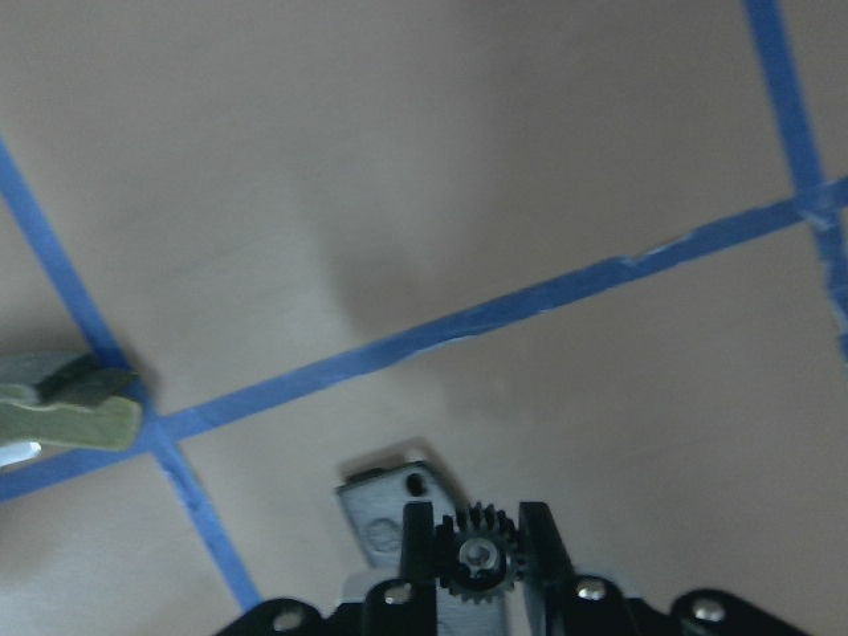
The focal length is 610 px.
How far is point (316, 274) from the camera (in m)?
0.204
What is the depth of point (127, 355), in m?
0.213
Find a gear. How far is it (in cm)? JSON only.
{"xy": [467, 559], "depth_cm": 12.7}
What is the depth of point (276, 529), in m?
0.230
